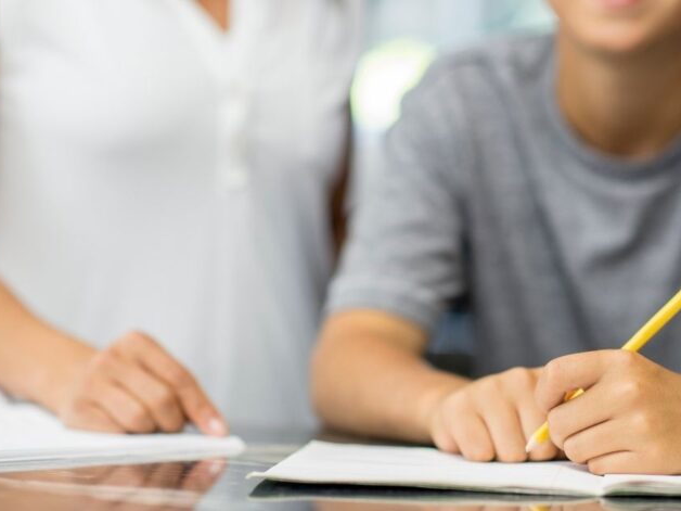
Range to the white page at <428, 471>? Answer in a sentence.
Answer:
From the lens, the white page at <428, 471> is about 36.9 inches away.
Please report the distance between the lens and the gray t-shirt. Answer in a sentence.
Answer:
From where the picture was taken, the gray t-shirt is about 55.0 inches away.
